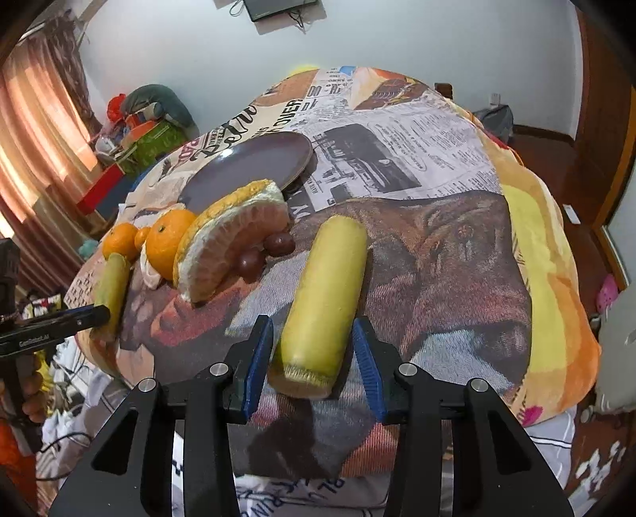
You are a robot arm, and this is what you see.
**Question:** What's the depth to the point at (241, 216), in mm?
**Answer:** 177

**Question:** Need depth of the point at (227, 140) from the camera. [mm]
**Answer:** 505

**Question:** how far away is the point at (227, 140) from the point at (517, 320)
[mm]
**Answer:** 610

